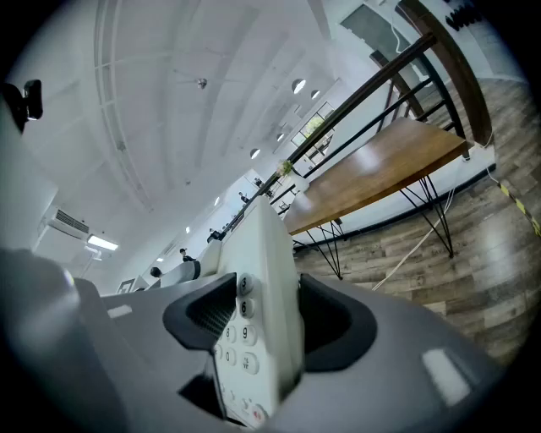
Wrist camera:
[INFO] depth at point <306, 187>: 1.4 m
